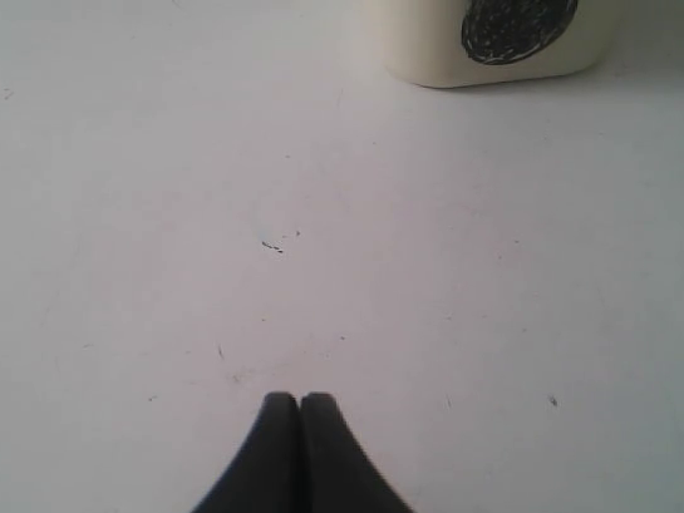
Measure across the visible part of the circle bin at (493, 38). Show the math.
Physical span ≈ 16.3 cm
Edges: (382, 43), (610, 43)
Span in the image = 610 - 382 = 228 px
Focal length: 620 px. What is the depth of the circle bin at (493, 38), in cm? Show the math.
Distance from the camera = focal length × physical span / span in the image = 620 × 16.3 / 228 = 44.3 cm
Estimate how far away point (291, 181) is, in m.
0.390
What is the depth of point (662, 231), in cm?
34.2
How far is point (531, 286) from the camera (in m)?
0.316
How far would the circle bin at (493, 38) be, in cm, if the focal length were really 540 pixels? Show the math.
Distance from the camera = focal length × physical span / span in the image = 540 × 16.3 / 228 = 38.6 cm
